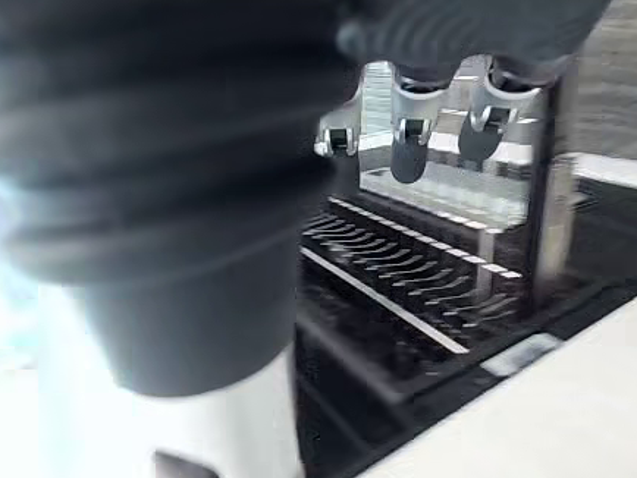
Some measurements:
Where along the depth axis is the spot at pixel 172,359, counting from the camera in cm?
around 7.1 cm
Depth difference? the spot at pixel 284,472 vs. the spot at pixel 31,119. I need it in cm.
around 3.6 cm
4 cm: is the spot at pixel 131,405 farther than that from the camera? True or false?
true
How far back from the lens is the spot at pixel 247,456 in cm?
around 8.1 cm
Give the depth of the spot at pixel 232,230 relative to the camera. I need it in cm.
around 6.4 cm
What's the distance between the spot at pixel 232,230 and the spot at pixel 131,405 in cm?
around 3.8 cm
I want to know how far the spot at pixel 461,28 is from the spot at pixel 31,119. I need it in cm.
around 7.0 cm
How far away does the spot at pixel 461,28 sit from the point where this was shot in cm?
around 8.1 cm
